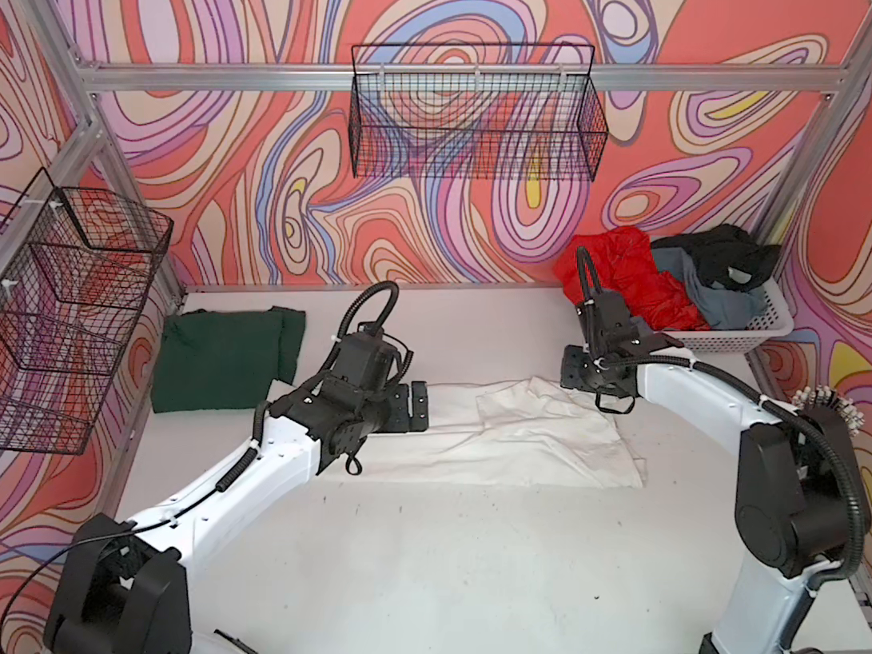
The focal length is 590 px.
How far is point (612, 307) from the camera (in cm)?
77.6
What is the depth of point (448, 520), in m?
0.92
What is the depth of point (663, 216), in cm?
117.9
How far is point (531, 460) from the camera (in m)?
0.96
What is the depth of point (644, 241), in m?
1.18
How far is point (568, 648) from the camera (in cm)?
79.8
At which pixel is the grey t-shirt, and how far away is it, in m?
(720, 307), 1.076 m
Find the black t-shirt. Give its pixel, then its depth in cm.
(729, 258), 113.5 cm
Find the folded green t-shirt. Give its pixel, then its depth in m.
(197, 366), 1.087 m
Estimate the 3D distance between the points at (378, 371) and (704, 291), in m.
0.72
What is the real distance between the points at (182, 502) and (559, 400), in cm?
68.8
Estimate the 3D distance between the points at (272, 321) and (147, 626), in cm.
78.5
